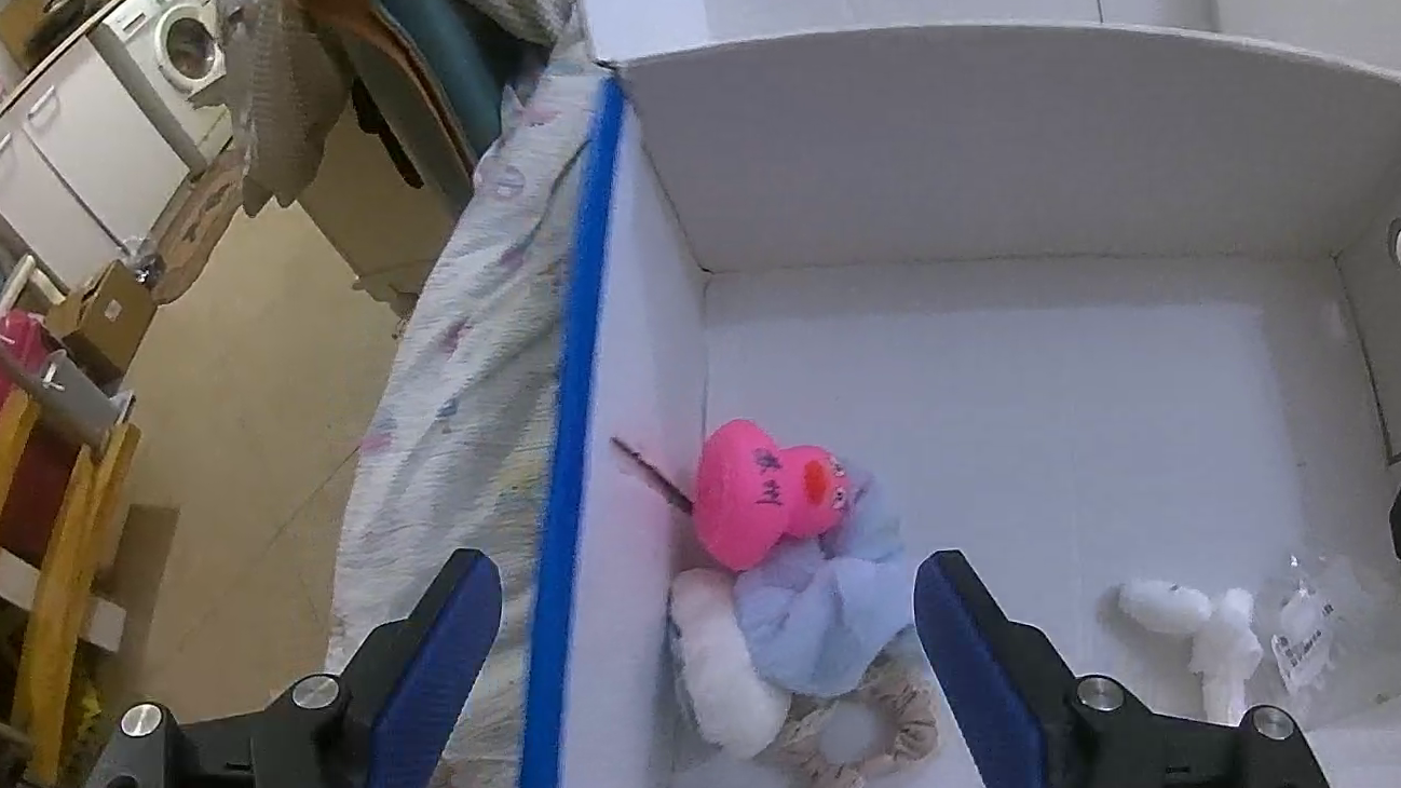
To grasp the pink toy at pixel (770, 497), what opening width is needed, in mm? 46 mm
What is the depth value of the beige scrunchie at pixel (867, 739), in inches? 7.9 in
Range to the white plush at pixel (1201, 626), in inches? 6.7 in
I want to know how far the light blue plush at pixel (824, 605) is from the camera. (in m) 0.178 m
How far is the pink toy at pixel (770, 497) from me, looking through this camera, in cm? 18.5 cm
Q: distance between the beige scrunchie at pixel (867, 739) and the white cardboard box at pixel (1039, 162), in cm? 21.1 cm
